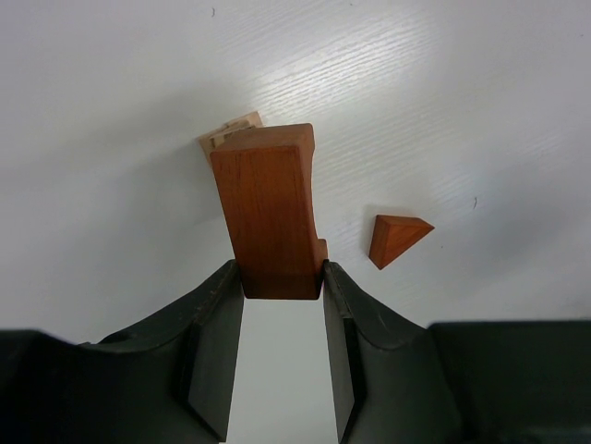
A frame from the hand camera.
The point at [1, 109] — depth in meters? Tell me briefly.
=> Depth: 0.253 meters.
The point at [42, 237] — depth in meters? Tell me briefly.
=> Depth: 0.283 meters.
The point at [361, 315] — depth in meters? Tell me briefly.
=> Depth: 0.087 meters.
The point at [20, 99] — depth in meters? Tell me briefly.
=> Depth: 0.253 meters.
The point at [574, 88] — depth in meters? Tell me briefly.
=> Depth: 0.316 meters.
The point at [519, 52] — depth in meters? Tell me briefly.
=> Depth: 0.299 meters.
